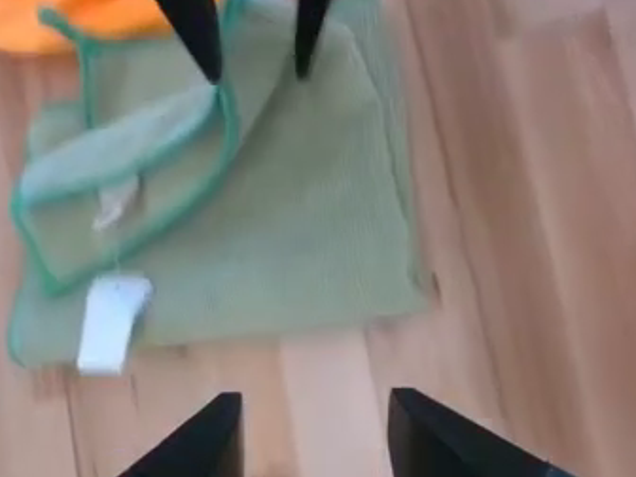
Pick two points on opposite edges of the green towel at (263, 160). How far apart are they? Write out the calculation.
Real size ≈ 20.5 cm
Opposite edges: (14, 193), (405, 142)
Size in pixels = √((405 − 14)² + (193 − 142)²) = 394 px
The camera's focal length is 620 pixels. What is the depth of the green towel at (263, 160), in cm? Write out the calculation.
Distance = focal length × real size / size in pixels = 620 × 20.5 / 394 = 32.3 cm
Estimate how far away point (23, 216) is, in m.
0.33
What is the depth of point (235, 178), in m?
0.32
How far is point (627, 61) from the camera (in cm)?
26.1
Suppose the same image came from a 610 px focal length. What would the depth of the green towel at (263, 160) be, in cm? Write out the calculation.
Distance = focal length × real size / size in pixels = 610 × 20.5 / 394 = 31.7 cm
